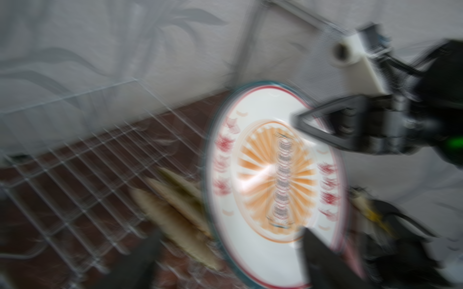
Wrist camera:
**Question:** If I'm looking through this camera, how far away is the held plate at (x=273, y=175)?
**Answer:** ~18.0 centimeters

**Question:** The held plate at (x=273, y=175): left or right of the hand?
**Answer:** right

